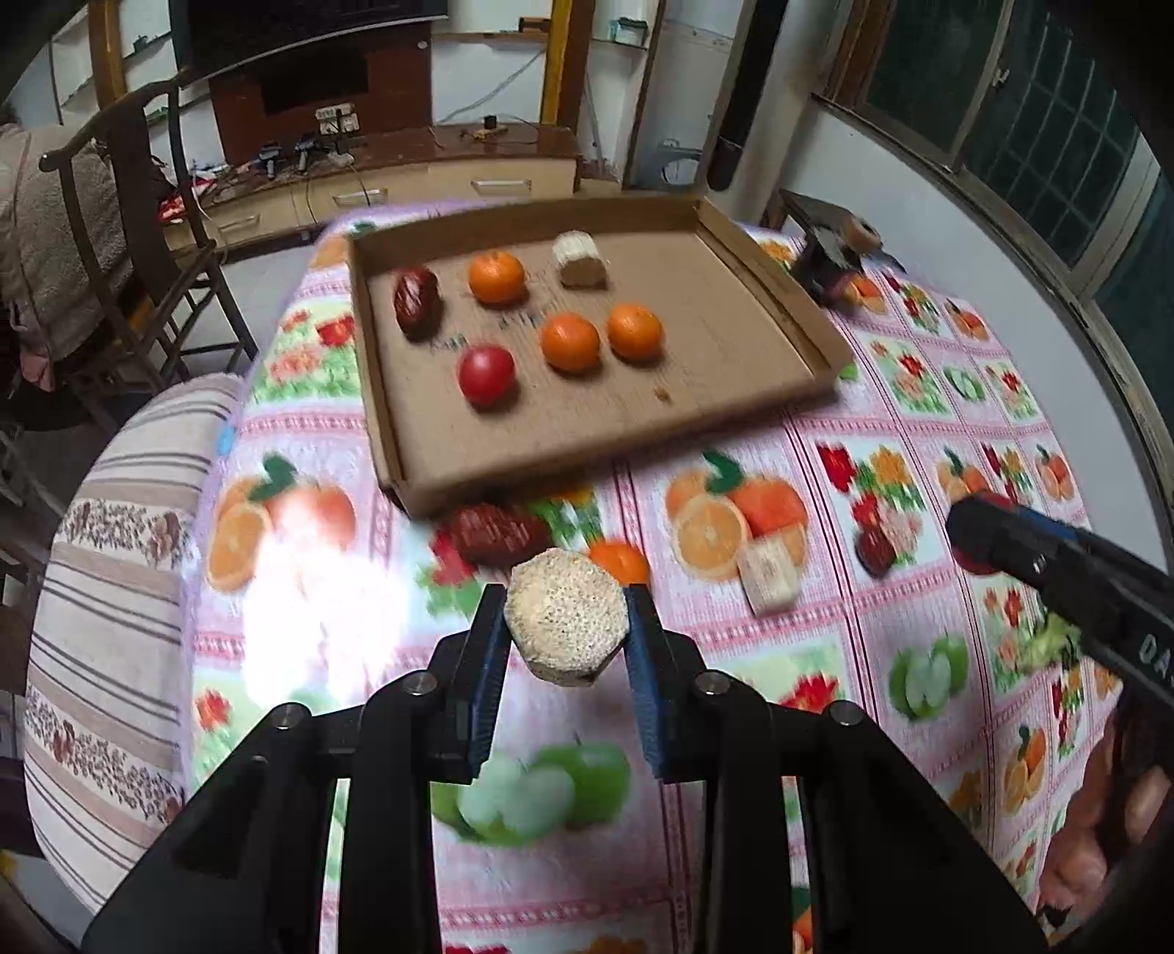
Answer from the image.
Estimate the camera-relative 3D coordinates of the wrinkled date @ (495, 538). Units: m. Axes: x right, y up, z forward. Answer: (-0.028, -0.024, 0.187)
